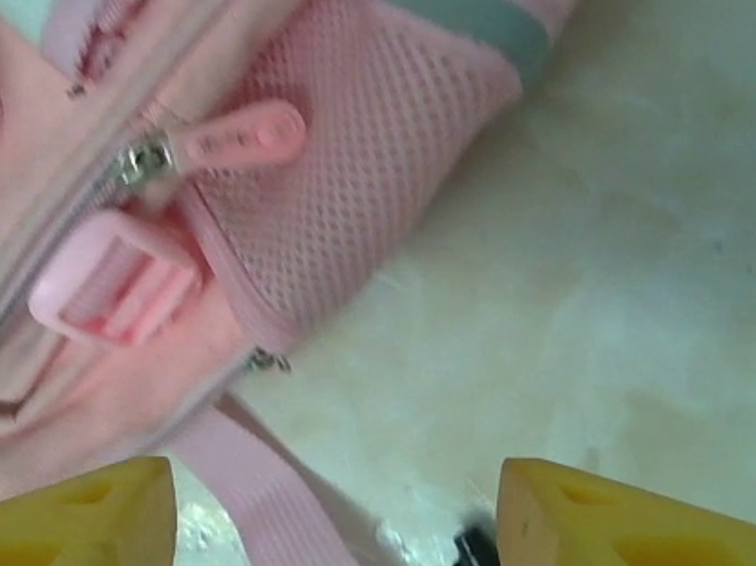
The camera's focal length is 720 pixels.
With respect to the backpack located at (139, 52), the fingertips show up on the right side of the frame.
Gripper direction (vertical, image) to get away from the backpack located at (139, 52): down.
